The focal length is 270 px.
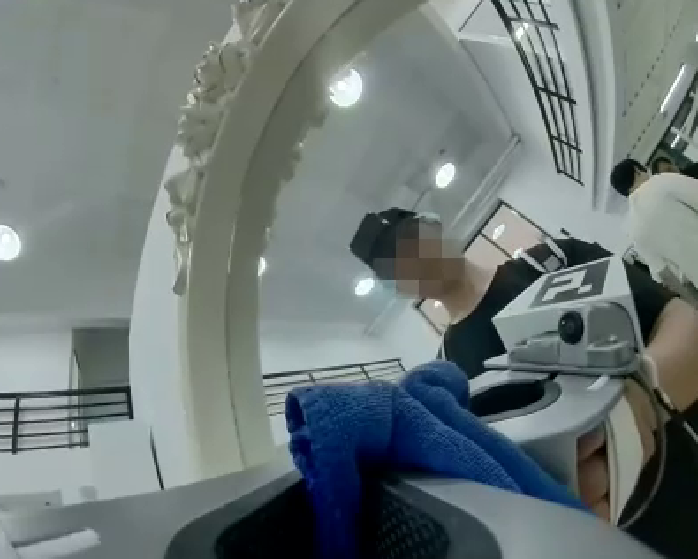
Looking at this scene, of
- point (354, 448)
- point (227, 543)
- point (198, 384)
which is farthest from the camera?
point (198, 384)

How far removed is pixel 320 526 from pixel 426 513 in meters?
0.04

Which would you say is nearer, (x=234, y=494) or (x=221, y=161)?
(x=234, y=494)

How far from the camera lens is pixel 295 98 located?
0.632ft

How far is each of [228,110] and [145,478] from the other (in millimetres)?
1215

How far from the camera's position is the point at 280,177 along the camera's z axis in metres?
0.23

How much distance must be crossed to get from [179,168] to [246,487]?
245mm

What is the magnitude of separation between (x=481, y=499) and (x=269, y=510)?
0.06 metres

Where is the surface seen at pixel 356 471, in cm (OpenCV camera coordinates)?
(0.3, 6.4, 7.7)

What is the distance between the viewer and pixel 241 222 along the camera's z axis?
222 mm

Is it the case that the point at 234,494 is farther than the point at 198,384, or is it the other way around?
the point at 198,384

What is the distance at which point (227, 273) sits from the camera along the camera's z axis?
21.6 centimetres

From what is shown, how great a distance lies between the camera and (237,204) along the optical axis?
216mm

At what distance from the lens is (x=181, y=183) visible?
0.667ft

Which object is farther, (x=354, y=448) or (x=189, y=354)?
(x=189, y=354)

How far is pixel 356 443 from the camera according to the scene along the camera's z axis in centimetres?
7.9

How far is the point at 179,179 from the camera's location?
204 millimetres

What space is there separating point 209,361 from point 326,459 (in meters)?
0.16

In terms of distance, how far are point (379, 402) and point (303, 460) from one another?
0.03 m

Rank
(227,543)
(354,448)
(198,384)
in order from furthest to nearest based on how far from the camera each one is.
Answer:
(198,384) > (354,448) > (227,543)

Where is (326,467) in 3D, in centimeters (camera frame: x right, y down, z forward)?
(-0.7, 6.1, 7.4)

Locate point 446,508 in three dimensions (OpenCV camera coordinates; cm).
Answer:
(2.7, 6.0, 5.4)

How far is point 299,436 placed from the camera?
3.06 inches
